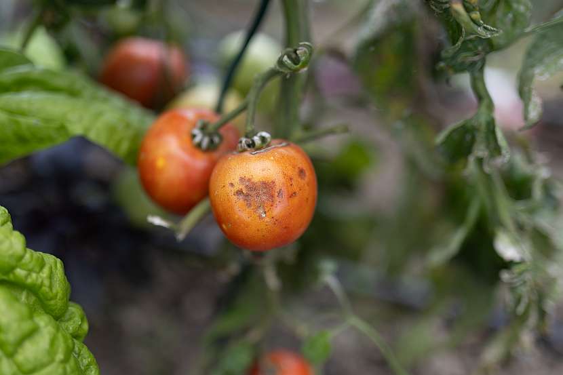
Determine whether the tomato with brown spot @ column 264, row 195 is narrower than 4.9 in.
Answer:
Yes.
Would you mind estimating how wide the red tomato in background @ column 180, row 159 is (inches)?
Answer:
About 2.1 in.
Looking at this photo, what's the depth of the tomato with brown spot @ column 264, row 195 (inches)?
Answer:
About 15.2 in.
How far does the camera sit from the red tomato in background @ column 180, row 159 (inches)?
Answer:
About 17.0 in.
